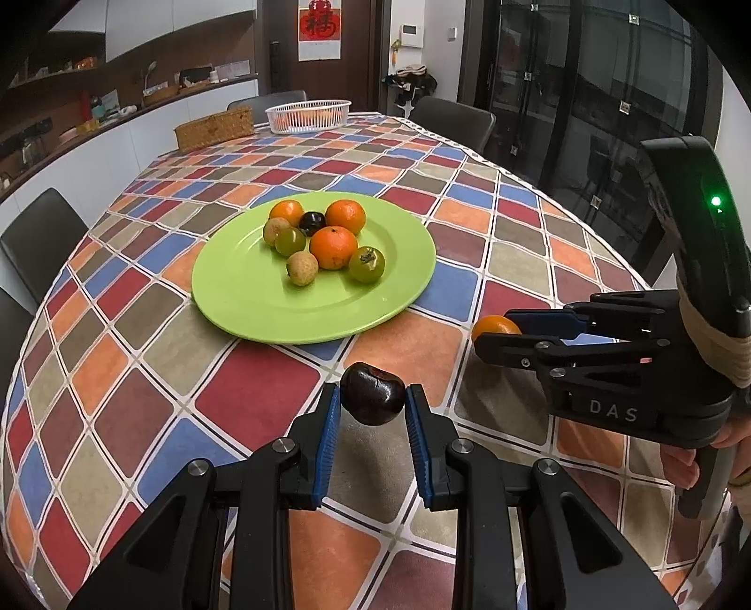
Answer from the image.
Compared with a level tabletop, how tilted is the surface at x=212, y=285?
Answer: 16 degrees
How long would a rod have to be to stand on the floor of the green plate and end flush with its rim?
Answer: 0.6 inches
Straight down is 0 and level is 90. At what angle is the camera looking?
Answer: 44 degrees
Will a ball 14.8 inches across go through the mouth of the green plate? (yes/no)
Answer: no
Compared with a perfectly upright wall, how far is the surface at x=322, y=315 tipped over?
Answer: 70 degrees
